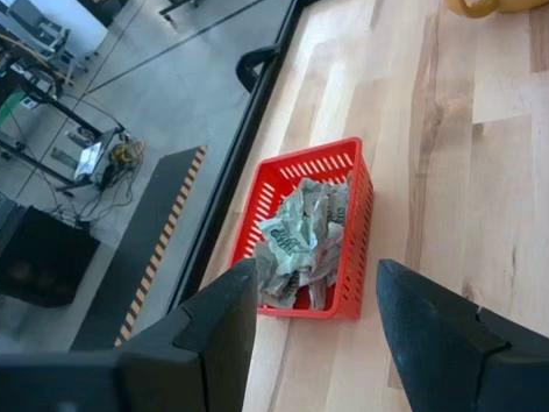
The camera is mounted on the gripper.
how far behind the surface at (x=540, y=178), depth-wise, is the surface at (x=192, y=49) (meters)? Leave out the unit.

3.126

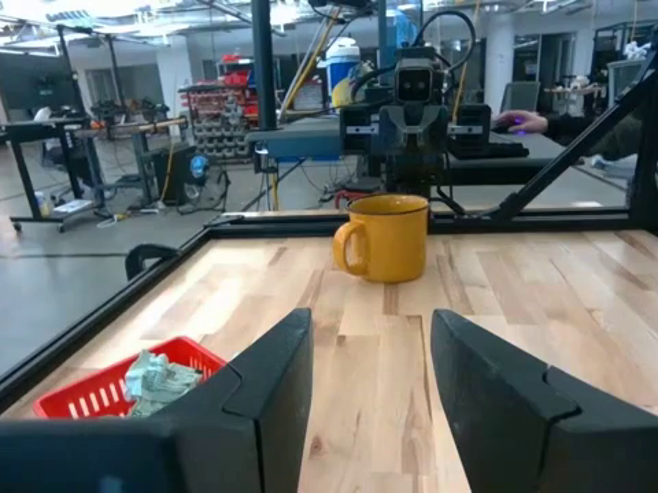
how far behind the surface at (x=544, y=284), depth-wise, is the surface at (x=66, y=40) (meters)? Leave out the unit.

3.645

